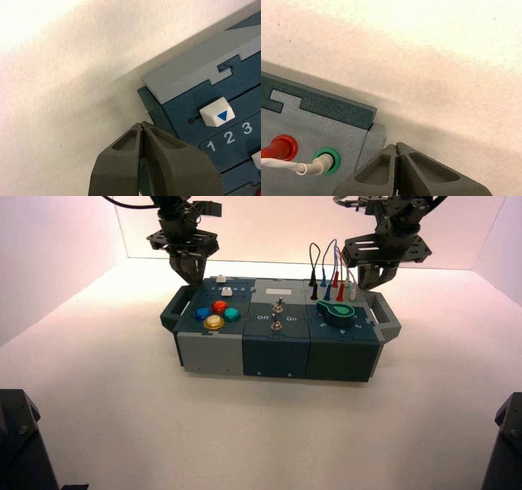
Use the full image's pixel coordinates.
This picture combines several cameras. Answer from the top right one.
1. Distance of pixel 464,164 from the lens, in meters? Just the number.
0.219
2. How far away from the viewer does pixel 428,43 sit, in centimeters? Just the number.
22.1
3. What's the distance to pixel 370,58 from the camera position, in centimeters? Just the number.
21.9
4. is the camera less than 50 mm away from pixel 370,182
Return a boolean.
False
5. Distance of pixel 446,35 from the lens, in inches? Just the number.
8.7
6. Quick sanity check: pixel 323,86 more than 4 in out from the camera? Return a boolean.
True
